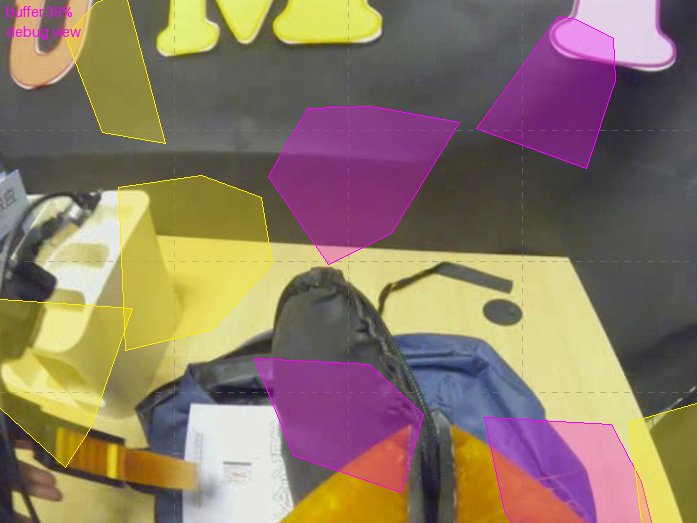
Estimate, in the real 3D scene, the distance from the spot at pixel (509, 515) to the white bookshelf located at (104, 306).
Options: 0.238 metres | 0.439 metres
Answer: 0.439 metres
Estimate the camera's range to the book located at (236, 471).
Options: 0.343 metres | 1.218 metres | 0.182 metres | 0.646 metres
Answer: 0.343 metres
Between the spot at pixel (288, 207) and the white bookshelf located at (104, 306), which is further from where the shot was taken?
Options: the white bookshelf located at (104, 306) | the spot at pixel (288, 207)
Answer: the spot at pixel (288, 207)
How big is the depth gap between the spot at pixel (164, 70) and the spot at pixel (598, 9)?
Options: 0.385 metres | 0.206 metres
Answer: 0.206 metres
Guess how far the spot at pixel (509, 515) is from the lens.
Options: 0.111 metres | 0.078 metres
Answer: 0.078 metres
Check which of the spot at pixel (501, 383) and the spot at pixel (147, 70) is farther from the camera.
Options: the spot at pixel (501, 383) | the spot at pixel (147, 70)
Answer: the spot at pixel (147, 70)
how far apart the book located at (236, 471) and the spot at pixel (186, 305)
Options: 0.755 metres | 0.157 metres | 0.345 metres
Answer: 0.345 metres
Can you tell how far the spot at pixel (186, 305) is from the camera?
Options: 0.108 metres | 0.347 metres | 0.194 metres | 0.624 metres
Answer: 0.624 metres
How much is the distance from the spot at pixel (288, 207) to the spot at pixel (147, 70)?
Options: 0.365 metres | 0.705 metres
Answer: 0.365 metres
